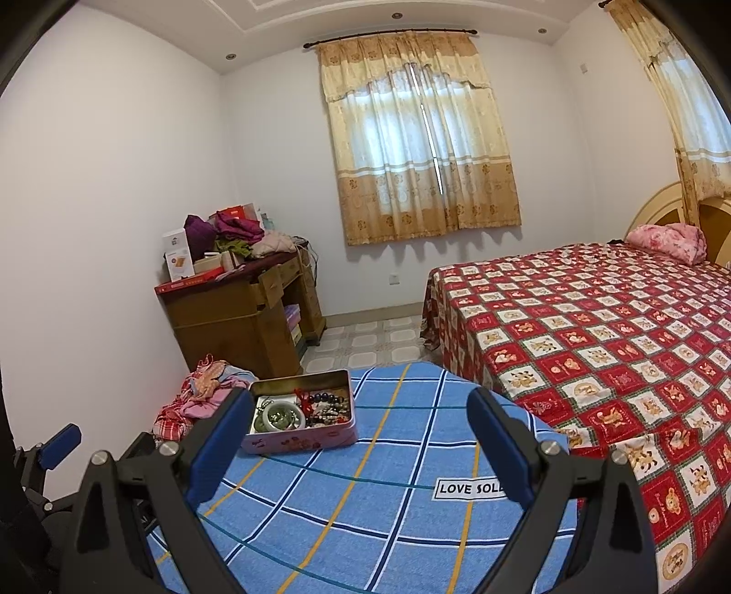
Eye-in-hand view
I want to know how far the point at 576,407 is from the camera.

Roughly 0.328 m from the viewpoint.

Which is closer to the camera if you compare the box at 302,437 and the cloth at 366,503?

It's the cloth.

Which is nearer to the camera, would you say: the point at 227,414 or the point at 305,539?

The point at 227,414.

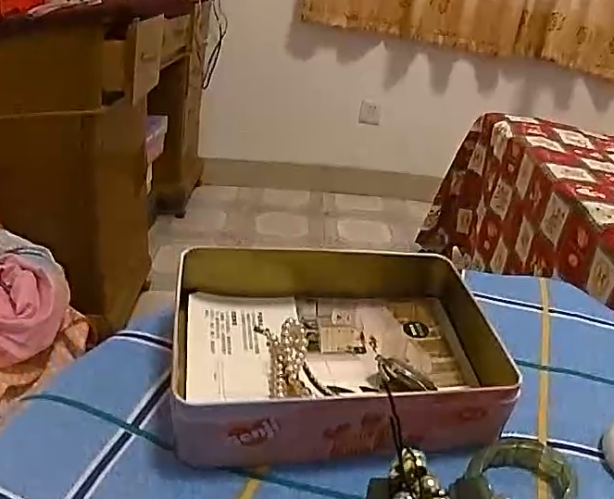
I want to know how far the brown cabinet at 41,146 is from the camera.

Roughly 1.080 m from the viewpoint.

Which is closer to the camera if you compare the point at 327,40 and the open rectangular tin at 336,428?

It's the open rectangular tin at 336,428.

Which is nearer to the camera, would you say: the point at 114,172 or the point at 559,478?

The point at 559,478.

